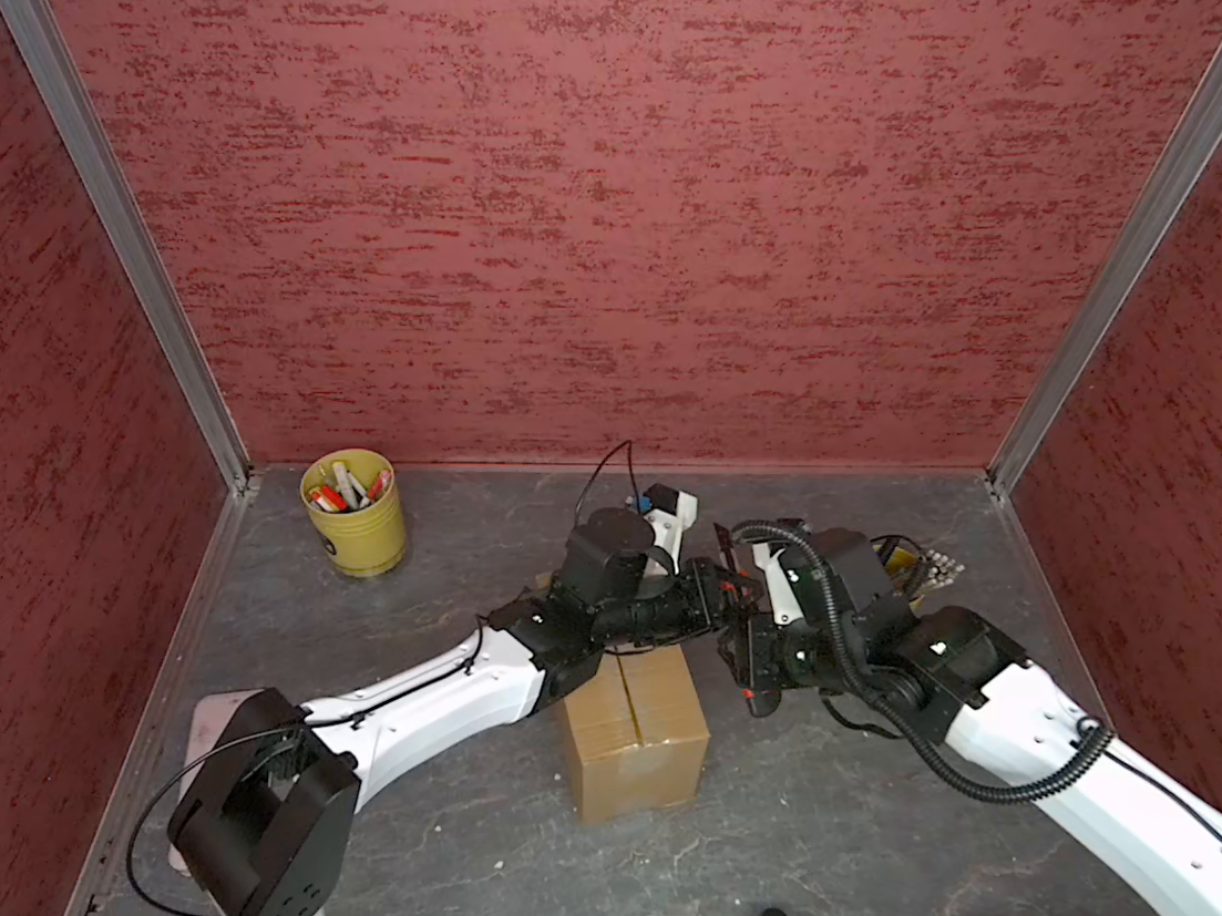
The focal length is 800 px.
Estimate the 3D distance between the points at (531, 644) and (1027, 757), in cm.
34.4
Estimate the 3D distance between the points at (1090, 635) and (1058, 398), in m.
0.333
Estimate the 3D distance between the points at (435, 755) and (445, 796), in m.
0.384
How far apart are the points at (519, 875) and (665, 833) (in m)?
0.165
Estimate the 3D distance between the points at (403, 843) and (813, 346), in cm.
80.8
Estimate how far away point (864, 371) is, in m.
1.122
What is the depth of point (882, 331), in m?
1.071
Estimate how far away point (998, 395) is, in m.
1.164
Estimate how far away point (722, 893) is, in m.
0.846
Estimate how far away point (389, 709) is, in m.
0.518
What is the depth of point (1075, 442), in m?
1.107
